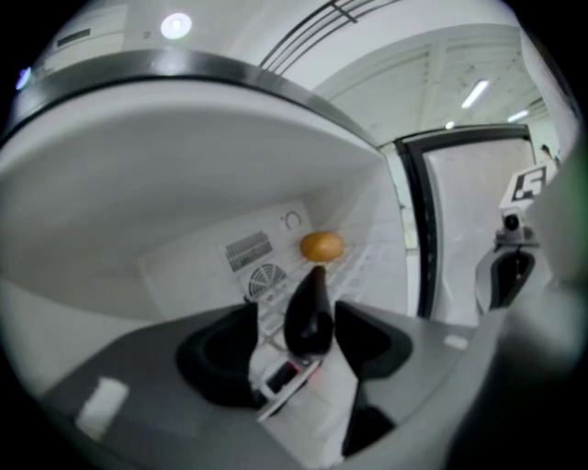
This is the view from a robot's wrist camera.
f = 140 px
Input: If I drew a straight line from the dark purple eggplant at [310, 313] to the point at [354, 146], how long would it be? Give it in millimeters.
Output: approx 134 mm
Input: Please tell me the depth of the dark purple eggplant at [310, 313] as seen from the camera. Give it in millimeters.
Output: It's about 95 mm away.
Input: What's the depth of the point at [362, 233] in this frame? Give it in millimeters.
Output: 266 mm.
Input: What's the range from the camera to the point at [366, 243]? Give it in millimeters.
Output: Estimated at 269 mm.
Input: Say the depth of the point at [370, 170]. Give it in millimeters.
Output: Estimated at 210 mm.
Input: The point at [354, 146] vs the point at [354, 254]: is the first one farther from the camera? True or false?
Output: false
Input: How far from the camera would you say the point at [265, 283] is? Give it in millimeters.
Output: About 240 mm.
